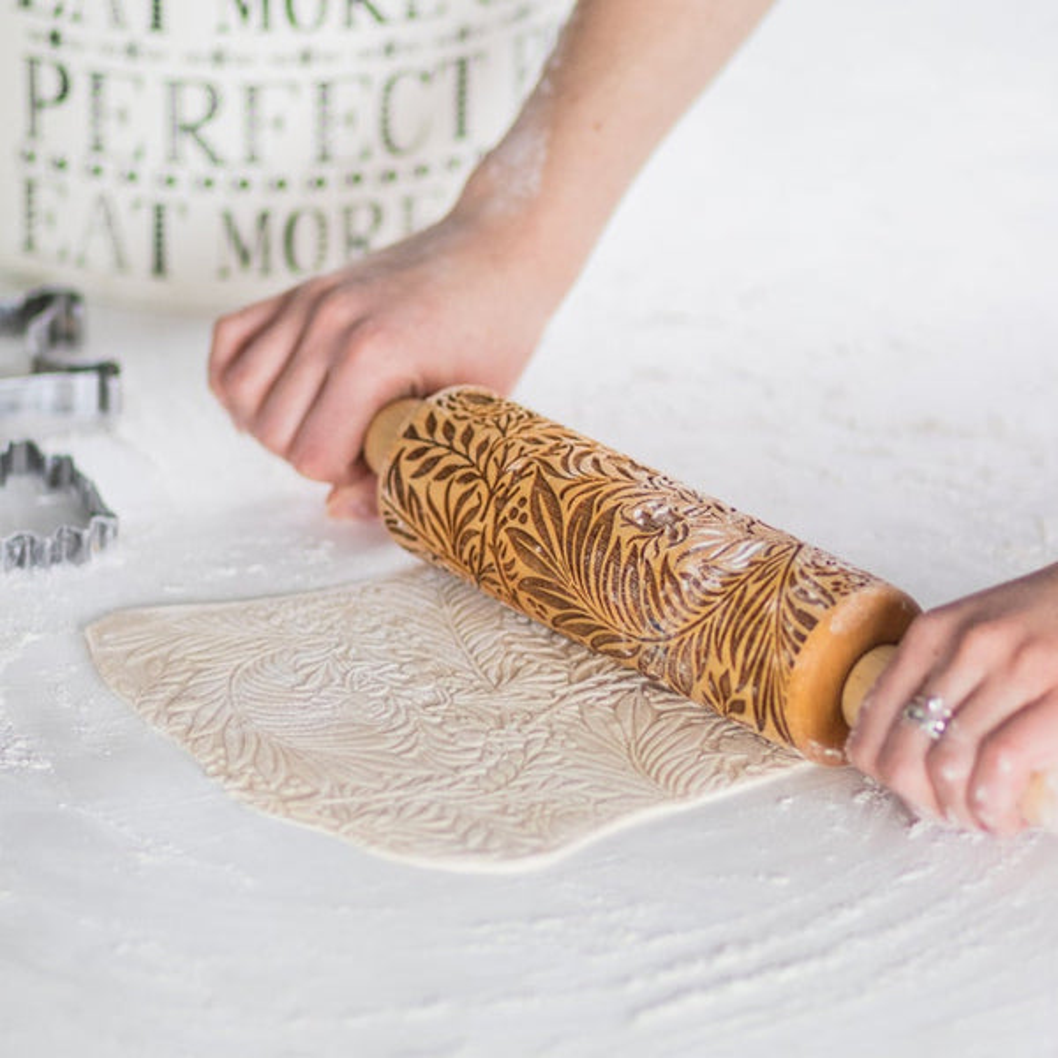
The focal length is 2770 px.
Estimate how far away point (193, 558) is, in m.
1.00
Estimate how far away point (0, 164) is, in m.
1.21
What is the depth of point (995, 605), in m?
0.83
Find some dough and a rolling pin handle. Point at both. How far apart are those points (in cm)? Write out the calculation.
Dough: at (420, 722), depth ≈ 88.8 cm
Rolling pin handle: at (1037, 785), depth ≈ 80.4 cm
Gap in the image plane ≈ 18.3 cm
Depth gap = 88.8 - 80.4 = 8.4 cm
Total distance = √(gap in the image plane² + depth gap²) = √(18.3² + 8.4²) = 20.1 cm
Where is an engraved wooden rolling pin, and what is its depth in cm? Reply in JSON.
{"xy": [640, 568], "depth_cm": 89.2}
